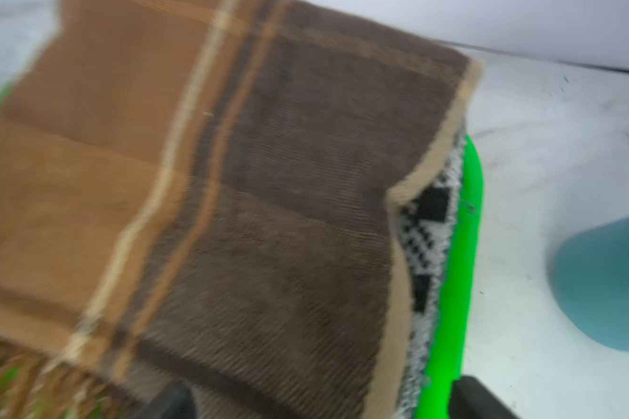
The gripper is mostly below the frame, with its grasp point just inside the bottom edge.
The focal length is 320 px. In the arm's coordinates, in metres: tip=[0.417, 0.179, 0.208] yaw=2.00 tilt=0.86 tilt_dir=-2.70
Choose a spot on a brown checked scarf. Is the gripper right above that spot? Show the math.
Brown checked scarf: pixel (161, 235)
Where the gripper would land: (322, 387)
Gap right in the image ≈ -0.087 m
Gap up in the image ≈ 0.067 m
Image right, in the arm's axes = (cos(yaw), sin(yaw)) = (cos(2.00), sin(2.00)) = (-0.416, 0.909)
Image up, in the arm's axes = (-sin(yaw), cos(yaw)) = (-0.909, -0.416)
Move = gap right · image right + gap up · image up = -0.087 · (-0.416, 0.909) + 0.067 · (-0.909, -0.416) = (-0.025, -0.107) m
Goal = tip + move = (0.417, 0.179) + (-0.025, -0.107) = (0.392, 0.072) m
Length of the move = √((-0.025)² + (-0.107)²) = 0.110 m
Lined up (within 0.02 m)? 0.110 ≥ 0.02, so no
